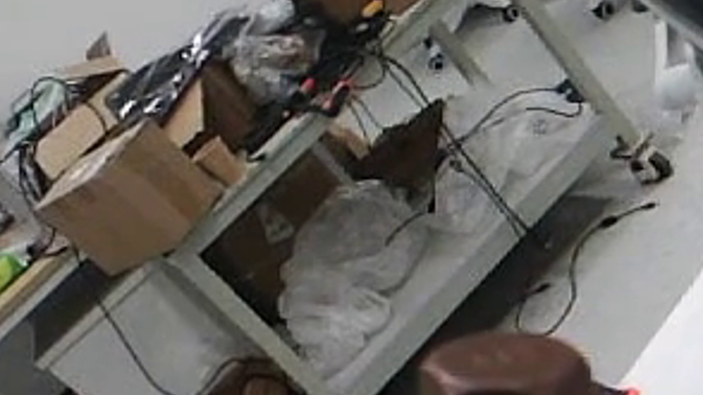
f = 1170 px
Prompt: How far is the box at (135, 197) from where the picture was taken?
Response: 222.4 centimeters.

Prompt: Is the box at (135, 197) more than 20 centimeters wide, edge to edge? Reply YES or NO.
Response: YES

